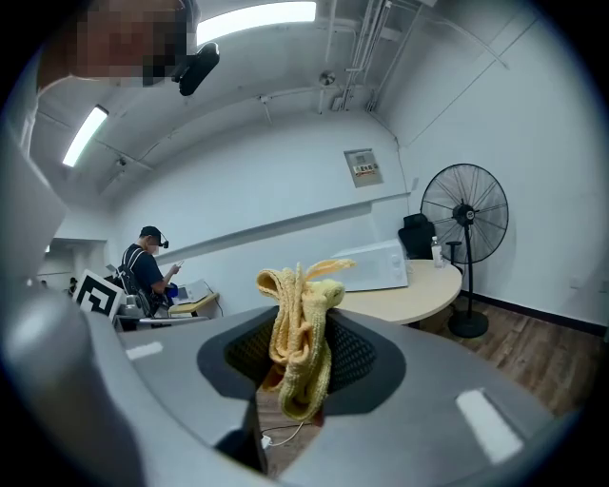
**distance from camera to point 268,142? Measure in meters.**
Approximately 1.76 meters

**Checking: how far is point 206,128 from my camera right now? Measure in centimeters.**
Approximately 160 centimeters

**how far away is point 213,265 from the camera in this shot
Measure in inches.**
Approximately 73 inches

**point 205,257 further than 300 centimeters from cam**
No

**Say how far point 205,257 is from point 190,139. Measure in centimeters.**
Approximately 189 centimeters

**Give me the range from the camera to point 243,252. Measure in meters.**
Approximately 1.87 meters

